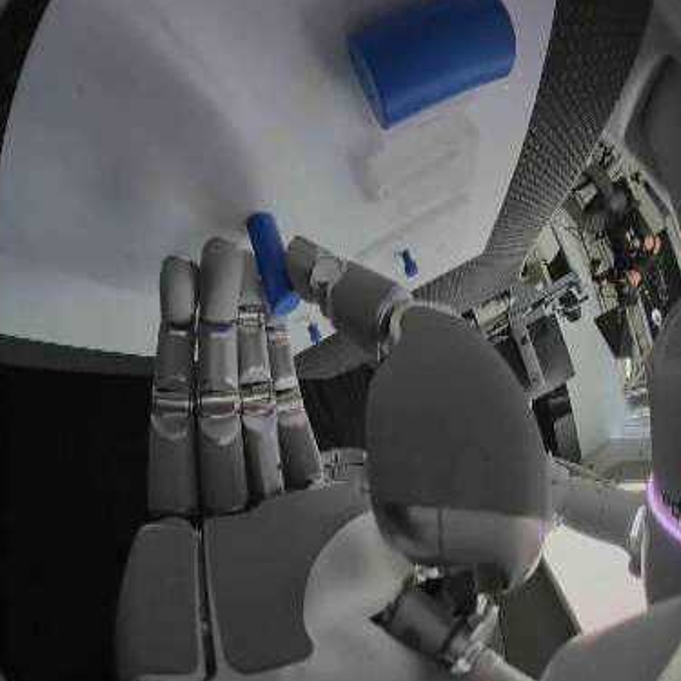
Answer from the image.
1. I'd like to know the distance between the point at (364, 77) and the point at (118, 269). [millimeters]
157 millimeters.
2. does the point at (507, 187) exceed 100 millimeters in distance from the camera
Yep.
3. What's the distance from my viewpoint to the point at (347, 402)? [millimeters]
1799 millimeters.
